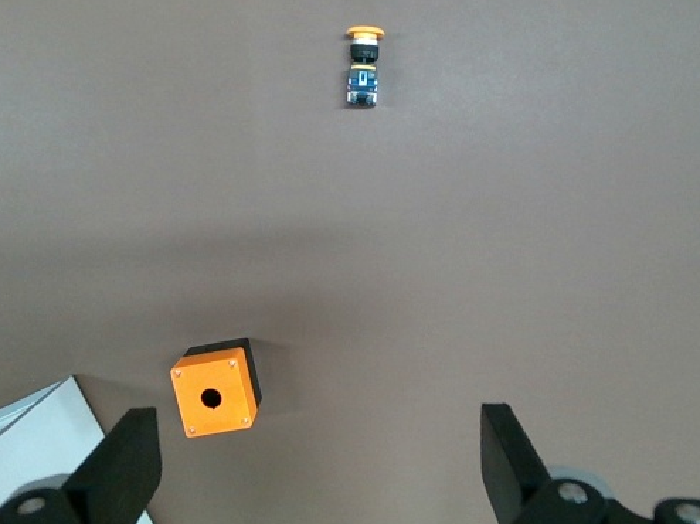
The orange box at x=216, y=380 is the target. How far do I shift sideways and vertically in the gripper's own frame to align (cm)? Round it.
left by 13 centimetres and down by 15 centimetres
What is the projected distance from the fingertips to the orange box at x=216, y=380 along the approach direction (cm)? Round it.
38 centimetres
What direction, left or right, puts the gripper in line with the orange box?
left
